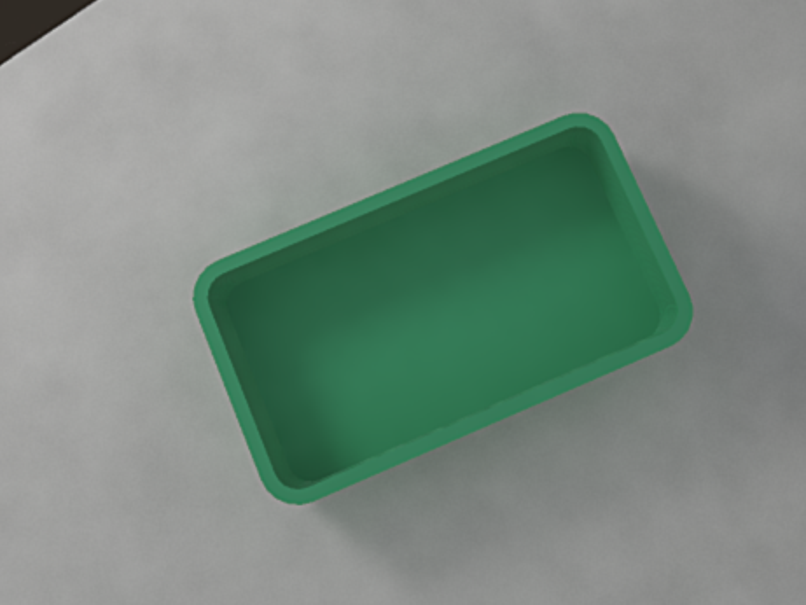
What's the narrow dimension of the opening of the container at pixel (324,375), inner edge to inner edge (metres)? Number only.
0.083
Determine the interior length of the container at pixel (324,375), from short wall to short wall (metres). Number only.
0.156
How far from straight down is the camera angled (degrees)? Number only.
7
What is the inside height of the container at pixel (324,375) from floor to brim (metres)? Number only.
0.028
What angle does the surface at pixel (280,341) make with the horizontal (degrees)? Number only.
0
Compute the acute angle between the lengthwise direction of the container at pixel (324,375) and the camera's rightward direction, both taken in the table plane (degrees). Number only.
23
